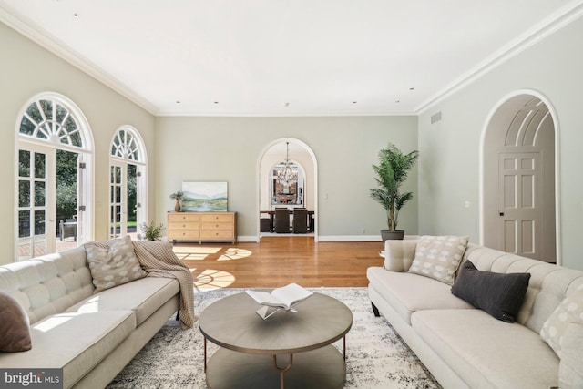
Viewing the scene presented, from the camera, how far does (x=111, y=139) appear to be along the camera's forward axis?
5.27m

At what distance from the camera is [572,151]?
10.5 ft

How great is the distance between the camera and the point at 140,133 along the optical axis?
6395mm

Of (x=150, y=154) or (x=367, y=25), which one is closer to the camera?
(x=367, y=25)

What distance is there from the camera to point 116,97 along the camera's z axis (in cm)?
542

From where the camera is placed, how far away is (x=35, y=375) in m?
1.34

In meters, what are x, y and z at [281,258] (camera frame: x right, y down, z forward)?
(-0.20, 1.20, 5.51)

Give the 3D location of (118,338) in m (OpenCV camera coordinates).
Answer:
(-1.06, 0.88, 1.79)

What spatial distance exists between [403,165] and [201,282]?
4565mm

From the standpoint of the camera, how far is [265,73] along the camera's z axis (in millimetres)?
4824

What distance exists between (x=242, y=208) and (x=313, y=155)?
7.15 feet

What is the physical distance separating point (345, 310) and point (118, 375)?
162cm

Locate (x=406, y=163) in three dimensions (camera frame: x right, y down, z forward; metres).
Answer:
(2.44, -0.66, 6.21)

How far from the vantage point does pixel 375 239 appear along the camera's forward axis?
7.20 m

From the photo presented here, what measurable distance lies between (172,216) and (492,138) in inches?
256

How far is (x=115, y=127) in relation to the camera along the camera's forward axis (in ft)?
17.7

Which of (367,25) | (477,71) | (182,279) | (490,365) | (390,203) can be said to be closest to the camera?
(490,365)

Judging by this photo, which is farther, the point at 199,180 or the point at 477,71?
the point at 199,180

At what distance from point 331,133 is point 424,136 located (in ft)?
7.10

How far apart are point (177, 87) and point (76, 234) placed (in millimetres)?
3043

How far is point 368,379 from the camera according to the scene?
1.95 metres

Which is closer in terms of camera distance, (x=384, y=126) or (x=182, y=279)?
(x=182, y=279)

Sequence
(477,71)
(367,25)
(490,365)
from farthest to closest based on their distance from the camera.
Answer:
1. (477,71)
2. (367,25)
3. (490,365)
